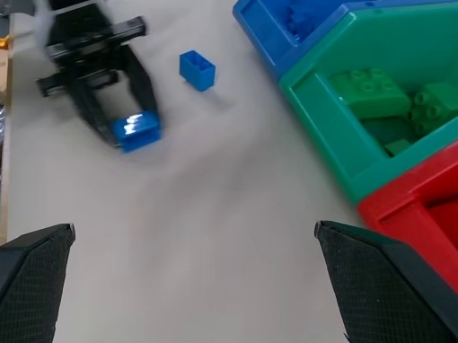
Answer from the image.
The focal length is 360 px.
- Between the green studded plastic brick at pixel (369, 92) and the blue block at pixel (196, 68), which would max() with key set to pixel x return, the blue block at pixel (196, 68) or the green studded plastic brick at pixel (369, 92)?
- The green studded plastic brick.
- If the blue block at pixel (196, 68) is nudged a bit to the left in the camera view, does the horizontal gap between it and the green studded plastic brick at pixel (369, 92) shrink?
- No.
